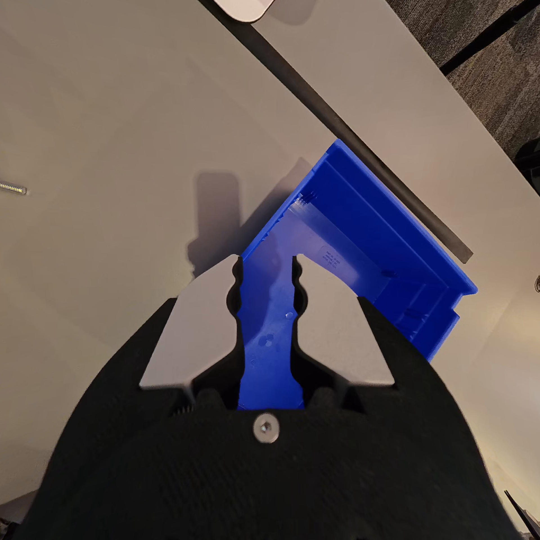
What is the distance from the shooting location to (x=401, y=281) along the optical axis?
308 millimetres

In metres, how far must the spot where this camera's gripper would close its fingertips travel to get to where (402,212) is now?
0.146

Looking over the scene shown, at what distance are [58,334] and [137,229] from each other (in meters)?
0.138

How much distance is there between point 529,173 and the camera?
124.4cm

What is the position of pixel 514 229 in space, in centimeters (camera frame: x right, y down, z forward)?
(40.8, -6.8, 37.9)

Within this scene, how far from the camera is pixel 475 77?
118.6 centimetres

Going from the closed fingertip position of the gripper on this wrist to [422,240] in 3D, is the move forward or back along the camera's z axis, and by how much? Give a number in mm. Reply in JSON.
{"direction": "forward", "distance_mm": 77}

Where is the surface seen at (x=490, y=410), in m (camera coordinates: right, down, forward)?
(0.407, 0.259, 0.419)

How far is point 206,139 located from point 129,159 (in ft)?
0.283

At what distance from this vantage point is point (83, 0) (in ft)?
0.729

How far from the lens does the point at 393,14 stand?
296 millimetres

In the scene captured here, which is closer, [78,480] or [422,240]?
[78,480]

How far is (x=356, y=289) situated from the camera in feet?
1.035

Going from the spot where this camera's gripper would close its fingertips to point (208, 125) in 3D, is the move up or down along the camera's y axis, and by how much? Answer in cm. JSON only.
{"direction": "up", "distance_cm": 15.9}

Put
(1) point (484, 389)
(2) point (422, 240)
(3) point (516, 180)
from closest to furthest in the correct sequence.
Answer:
1. (2) point (422, 240)
2. (3) point (516, 180)
3. (1) point (484, 389)

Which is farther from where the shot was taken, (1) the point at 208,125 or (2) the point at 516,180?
(2) the point at 516,180

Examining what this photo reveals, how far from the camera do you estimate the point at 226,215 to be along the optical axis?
0.890 ft

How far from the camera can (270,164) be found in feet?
0.912

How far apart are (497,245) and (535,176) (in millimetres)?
1503

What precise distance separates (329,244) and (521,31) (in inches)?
79.87

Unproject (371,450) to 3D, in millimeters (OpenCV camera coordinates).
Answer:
(21, 37, 47)

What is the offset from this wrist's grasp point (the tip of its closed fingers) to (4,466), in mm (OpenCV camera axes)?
(-281, 215, 96)

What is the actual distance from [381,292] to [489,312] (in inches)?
8.71

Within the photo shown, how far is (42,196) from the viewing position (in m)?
0.229

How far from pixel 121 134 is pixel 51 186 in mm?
87

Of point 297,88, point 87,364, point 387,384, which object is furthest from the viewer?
point 297,88
